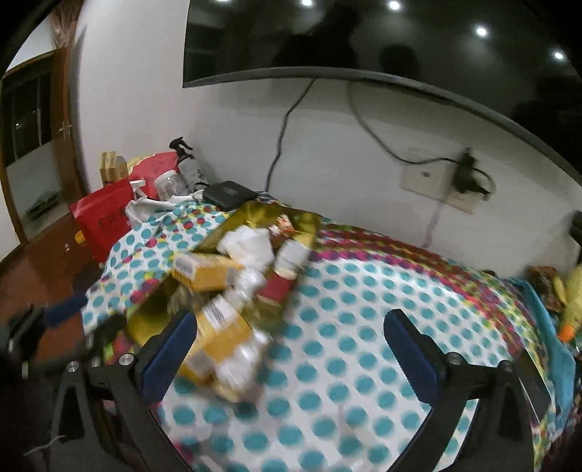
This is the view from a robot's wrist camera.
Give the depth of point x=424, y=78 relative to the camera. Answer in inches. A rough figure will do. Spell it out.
eight inches
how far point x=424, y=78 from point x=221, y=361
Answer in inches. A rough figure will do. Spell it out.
seventeen inches
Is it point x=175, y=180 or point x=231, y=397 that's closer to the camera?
point x=231, y=397
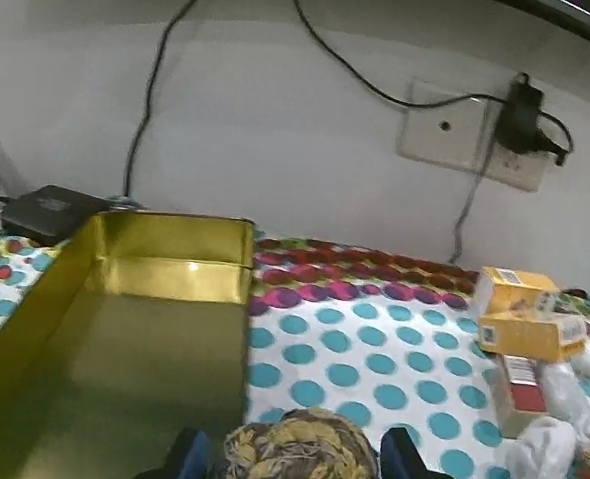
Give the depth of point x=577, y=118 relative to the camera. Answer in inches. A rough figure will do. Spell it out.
fifteen inches
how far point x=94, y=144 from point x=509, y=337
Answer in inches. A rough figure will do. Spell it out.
twenty inches
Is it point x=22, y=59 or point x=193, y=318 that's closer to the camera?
point x=193, y=318
